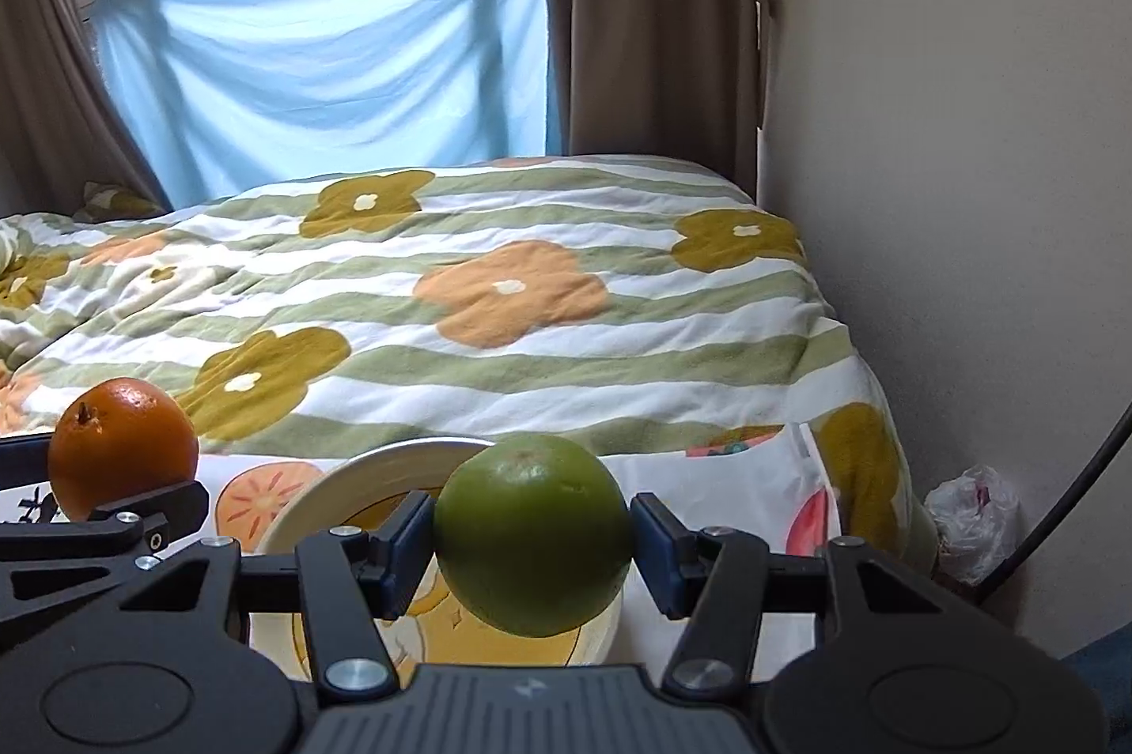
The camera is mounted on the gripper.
**Question:** Work out which of the white plastic bag at x=975, y=511 and the green apple at x=532, y=543 is closer to the camera.
(1) the white plastic bag (2) the green apple
**Answer:** (2) the green apple

**Question:** Jaw opening for the green apple at x=532, y=543?
(1) 0.170 m (2) 0.044 m (3) 0.022 m (4) 0.086 m
**Answer:** (2) 0.044 m

